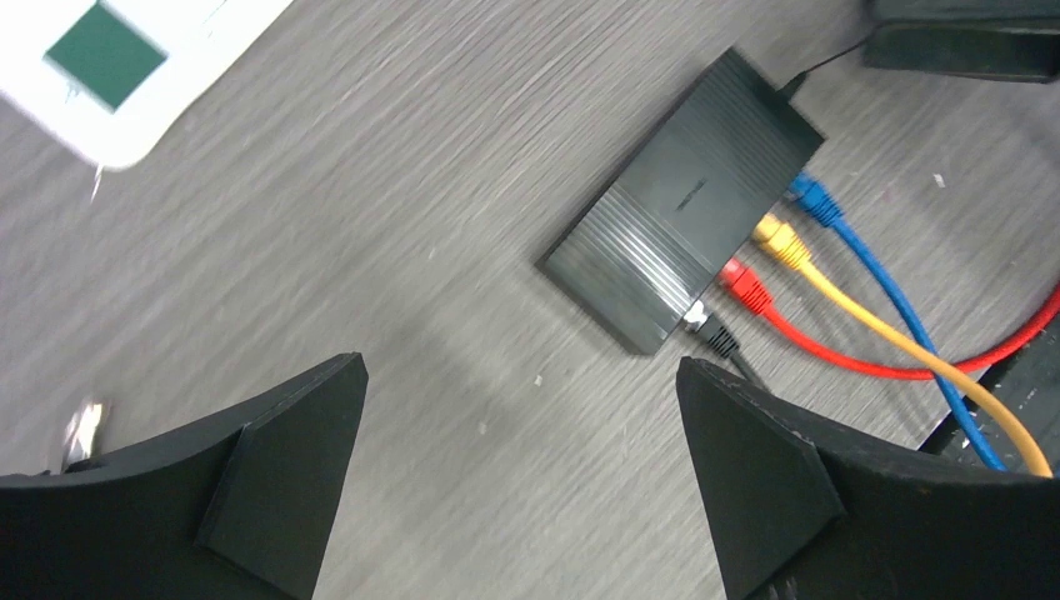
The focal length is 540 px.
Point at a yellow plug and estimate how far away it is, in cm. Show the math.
Pixel: (774, 234)
Edges: (760, 220), (803, 264)
Size in pixels = √((803 - 760)² + (264 - 220)²) = 62 px
Actual size ≈ 3.1 cm
Depth = focal length · actual size / size in pixels = 540 · 3.1 / 62 = 27.0 cm
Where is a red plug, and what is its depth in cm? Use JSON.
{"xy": [741, 281], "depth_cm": 26.0}
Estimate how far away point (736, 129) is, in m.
0.251
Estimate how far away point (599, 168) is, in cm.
26.8
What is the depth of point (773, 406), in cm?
10.3
